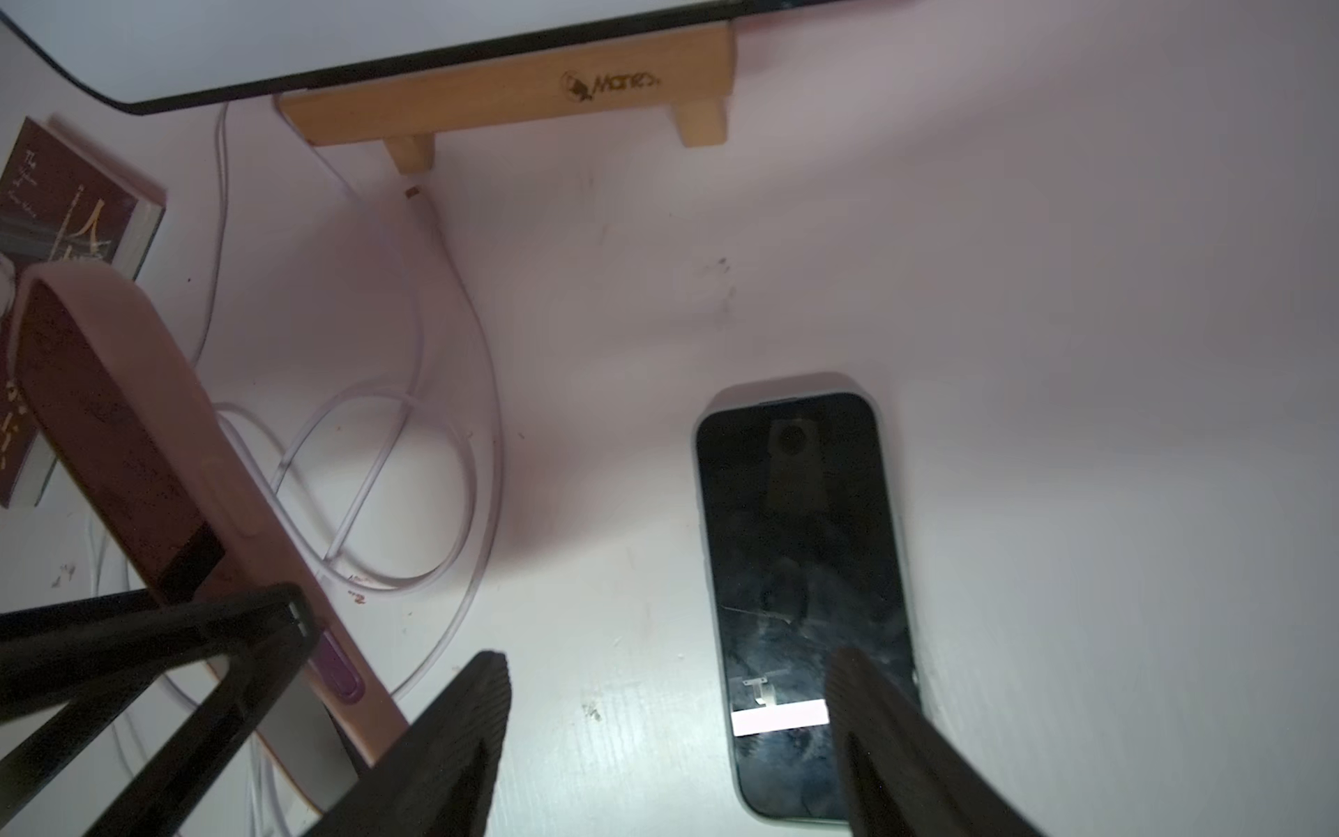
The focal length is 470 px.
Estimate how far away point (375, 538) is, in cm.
24.4
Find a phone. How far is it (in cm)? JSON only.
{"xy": [802, 542], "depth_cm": 18.3}
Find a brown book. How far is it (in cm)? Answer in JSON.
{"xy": [104, 204], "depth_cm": 30.2}
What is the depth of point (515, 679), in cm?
21.9
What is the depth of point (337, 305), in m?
0.262
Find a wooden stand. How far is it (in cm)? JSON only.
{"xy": [671, 68], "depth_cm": 16.1}
